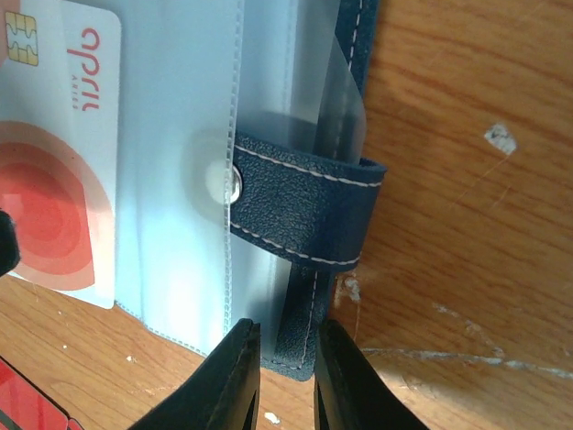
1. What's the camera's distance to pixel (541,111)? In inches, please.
2.6
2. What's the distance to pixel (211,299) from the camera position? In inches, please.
3.6
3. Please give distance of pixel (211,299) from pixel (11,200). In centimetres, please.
7.2
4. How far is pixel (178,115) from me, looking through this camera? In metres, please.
0.080
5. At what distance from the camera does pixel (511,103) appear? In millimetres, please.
66
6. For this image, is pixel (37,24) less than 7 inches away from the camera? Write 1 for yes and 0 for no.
1
